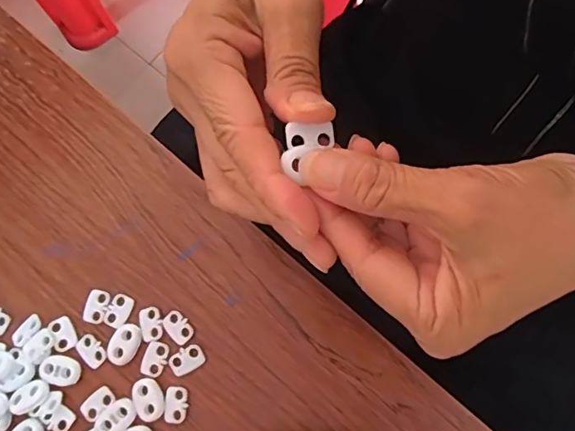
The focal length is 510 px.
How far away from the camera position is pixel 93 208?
318 millimetres

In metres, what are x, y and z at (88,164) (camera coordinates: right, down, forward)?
(-0.122, -0.031, 0.325)

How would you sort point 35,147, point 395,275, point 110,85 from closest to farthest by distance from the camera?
point 395,275 < point 35,147 < point 110,85

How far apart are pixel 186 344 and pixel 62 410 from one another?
0.075 meters

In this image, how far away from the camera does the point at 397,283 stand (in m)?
0.186

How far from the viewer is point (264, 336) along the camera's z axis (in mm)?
286

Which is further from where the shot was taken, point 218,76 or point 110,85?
point 110,85

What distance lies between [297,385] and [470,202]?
0.529ft

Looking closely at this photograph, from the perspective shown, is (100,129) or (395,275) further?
(100,129)

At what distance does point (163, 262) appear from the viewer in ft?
0.998

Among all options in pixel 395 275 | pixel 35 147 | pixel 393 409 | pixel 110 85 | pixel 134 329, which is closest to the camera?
pixel 395 275

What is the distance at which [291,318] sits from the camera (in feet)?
0.942

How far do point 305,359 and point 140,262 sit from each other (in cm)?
11.2

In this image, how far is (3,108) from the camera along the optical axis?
34.4cm

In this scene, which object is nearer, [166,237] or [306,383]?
[306,383]

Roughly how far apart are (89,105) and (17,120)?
0.149 feet

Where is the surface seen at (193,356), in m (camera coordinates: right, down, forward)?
(-0.052, 0.078, 0.286)

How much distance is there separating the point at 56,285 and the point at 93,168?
0.073 m

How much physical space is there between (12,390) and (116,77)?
2.445ft

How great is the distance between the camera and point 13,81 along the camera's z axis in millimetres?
347

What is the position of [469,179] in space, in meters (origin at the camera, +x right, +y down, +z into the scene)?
(0.060, -0.012, 0.163)

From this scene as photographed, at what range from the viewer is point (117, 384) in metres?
0.290

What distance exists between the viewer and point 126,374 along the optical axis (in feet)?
0.954
